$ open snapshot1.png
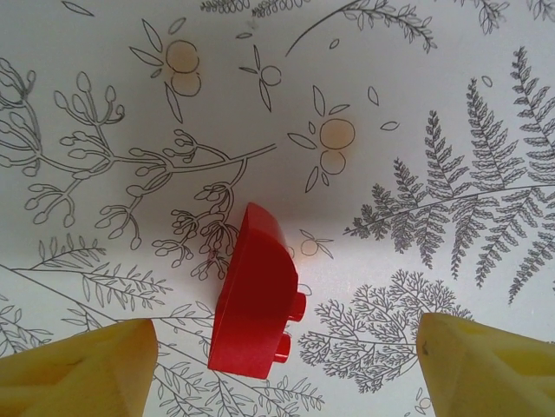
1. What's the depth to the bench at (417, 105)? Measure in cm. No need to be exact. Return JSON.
{"estimate_cm": 12}
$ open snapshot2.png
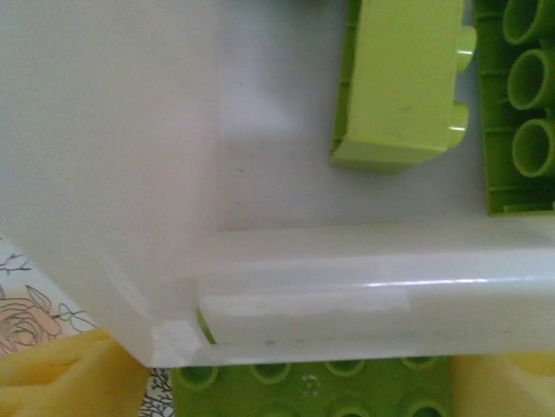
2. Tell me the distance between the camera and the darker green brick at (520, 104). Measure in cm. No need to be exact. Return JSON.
{"estimate_cm": 8}
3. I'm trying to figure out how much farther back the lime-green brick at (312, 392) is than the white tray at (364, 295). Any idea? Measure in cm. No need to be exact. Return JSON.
{"estimate_cm": 2}
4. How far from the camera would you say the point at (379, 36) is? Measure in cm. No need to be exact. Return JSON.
{"estimate_cm": 6}
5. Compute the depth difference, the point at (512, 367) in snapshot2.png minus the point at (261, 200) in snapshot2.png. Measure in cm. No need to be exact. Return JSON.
{"estimate_cm": -3}
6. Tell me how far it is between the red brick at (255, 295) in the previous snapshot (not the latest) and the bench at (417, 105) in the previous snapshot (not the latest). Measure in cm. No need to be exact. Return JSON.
{"estimate_cm": 9}
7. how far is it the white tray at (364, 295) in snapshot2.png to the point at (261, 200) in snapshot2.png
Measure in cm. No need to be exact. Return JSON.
{"estimate_cm": 5}
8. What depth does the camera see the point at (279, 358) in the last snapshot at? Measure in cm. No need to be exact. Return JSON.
{"estimate_cm": 6}
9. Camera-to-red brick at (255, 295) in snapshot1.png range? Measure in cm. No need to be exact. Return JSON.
{"estimate_cm": 10}
